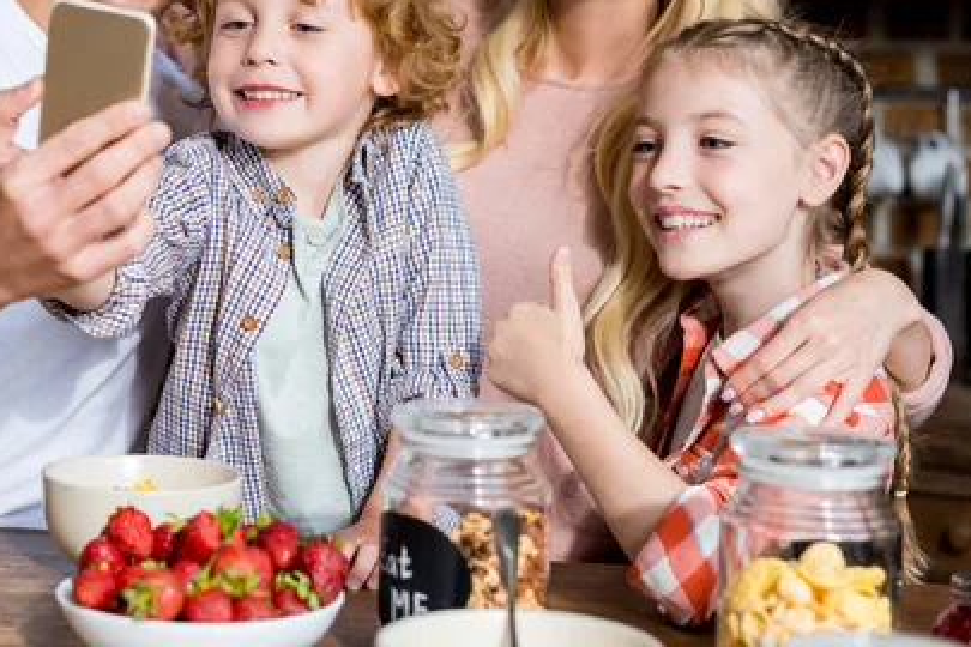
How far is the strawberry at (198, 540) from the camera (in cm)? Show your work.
Edges: (199, 512), (199, 564)
True size ≈ 3.6 cm
Apparent size = 564 − 512 = 52 px
Focal length ≈ 1810 px
Depth = focal length × true size / apparent size = 1810 × 3.6 / 52 = 125.3 cm
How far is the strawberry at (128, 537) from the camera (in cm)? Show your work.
Edges: (129, 506), (130, 560)
True size ≈ 3.8 cm
Apparent size = √((130 − 129)² + (560 − 506)²) = 54 px
Depth = focal length × true size / apparent size = 1810 × 3.8 / 54 = 127.4 cm
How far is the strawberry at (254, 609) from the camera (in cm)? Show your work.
Edges: (233, 612), (274, 607)
True size ≈ 2.8 cm
Apparent size = √((274 − 233)² + (612 − 607)²) = 41 px
Depth = focal length × true size / apparent size = 1810 × 2.8 / 41 = 123.6 cm
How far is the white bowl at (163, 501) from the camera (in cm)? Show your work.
Edges: (48, 528), (235, 470)
True size ≈ 15.6 cm
Apparent size = √((235 − 48)² + (528 − 470)²) = 196 px
Depth = focal length × true size / apparent size = 1810 × 15.6 / 196 = 144.1 cm
